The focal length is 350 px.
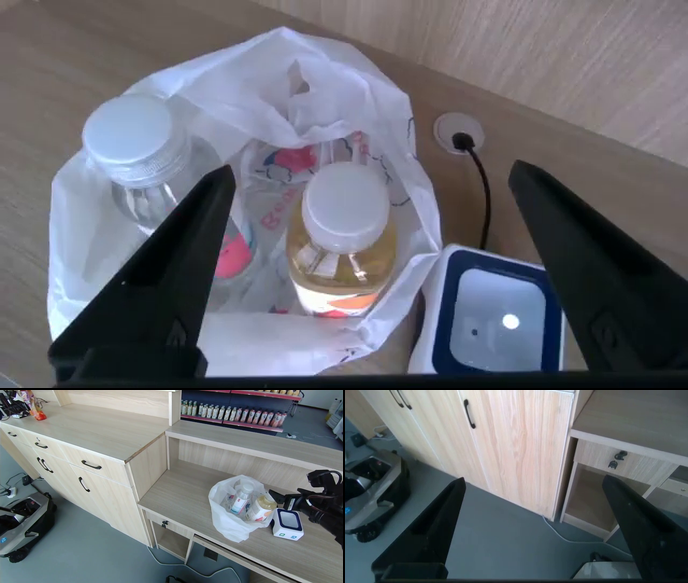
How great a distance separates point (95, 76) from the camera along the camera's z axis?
403mm

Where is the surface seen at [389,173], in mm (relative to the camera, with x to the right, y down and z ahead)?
(37, -14, 277)

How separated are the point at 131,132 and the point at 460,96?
14.67 inches

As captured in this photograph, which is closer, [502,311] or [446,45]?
[502,311]

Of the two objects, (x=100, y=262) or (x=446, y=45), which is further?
(x=446, y=45)

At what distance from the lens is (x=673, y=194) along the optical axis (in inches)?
14.71

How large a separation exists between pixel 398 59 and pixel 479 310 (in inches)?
12.16

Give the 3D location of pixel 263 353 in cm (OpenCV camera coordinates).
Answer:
(-4.7, 9.7, 20.7)

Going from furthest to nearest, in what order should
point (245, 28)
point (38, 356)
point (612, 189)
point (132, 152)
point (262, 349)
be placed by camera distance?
1. point (245, 28)
2. point (612, 189)
3. point (38, 356)
4. point (262, 349)
5. point (132, 152)

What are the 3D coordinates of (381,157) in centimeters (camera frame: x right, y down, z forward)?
(3.1, -2.7, 28.2)

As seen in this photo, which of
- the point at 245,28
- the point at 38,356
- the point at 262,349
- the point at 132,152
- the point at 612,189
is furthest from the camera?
the point at 245,28

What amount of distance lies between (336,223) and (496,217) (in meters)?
0.256

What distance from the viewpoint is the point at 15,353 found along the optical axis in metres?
0.267

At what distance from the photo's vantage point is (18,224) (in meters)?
0.315

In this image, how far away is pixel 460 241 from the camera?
33.2 centimetres

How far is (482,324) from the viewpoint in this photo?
23.1 cm

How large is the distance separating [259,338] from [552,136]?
37.1 centimetres

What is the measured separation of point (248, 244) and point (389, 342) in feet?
0.469

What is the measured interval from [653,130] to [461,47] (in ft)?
0.689

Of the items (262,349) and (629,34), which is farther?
(629,34)

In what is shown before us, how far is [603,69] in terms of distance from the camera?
324 millimetres

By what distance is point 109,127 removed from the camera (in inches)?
5.18

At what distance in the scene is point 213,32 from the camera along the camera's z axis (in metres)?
0.451
